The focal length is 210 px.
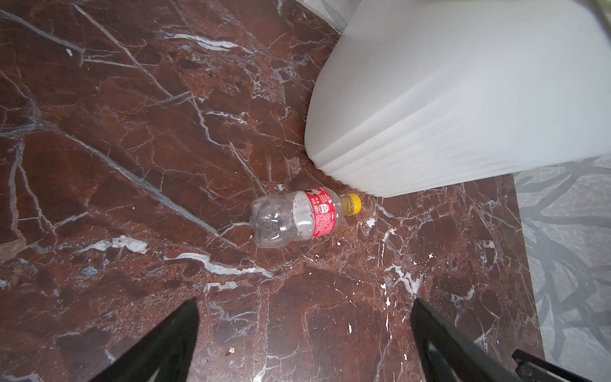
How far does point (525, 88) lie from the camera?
0.430 ft

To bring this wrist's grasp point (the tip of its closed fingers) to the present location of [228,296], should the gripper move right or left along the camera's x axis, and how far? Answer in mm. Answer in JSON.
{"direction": "left", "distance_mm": 89}

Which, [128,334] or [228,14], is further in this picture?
[228,14]

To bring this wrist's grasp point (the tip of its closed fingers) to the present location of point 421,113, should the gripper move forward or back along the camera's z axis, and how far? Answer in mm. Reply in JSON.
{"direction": "forward", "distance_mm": 79}

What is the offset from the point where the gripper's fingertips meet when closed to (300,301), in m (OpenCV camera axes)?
(-0.005, 0.089, 0.196)

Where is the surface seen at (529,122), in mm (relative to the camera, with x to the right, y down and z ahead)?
(160, -45, 152)

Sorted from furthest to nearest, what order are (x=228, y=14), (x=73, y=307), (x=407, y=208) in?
(x=407, y=208), (x=228, y=14), (x=73, y=307)

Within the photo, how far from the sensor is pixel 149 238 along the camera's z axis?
0.234 meters

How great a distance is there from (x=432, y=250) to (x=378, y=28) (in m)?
0.390

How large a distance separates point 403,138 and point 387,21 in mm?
95

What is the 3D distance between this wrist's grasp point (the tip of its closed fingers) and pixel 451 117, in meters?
0.171

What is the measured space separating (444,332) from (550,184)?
890mm

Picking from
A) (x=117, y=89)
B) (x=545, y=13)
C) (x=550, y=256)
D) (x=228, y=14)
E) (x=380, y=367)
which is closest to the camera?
(x=545, y=13)

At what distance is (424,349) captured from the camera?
0.085 m

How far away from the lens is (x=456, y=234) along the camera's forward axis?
477mm

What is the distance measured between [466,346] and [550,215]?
865mm

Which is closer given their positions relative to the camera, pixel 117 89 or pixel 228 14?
pixel 117 89

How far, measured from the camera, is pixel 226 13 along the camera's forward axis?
0.345m

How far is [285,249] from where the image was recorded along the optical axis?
29.7 centimetres

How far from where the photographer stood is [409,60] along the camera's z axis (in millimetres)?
160

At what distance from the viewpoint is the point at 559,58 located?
11.3 centimetres

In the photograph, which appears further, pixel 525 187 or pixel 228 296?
pixel 525 187

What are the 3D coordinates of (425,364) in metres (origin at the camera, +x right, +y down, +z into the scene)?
(0.047, 0.063, 0.083)

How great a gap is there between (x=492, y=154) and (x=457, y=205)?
368 mm

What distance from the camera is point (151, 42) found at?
0.283 meters

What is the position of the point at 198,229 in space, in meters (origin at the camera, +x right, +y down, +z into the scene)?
(-0.127, 0.044, 0.257)

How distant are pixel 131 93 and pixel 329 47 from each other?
0.351 metres
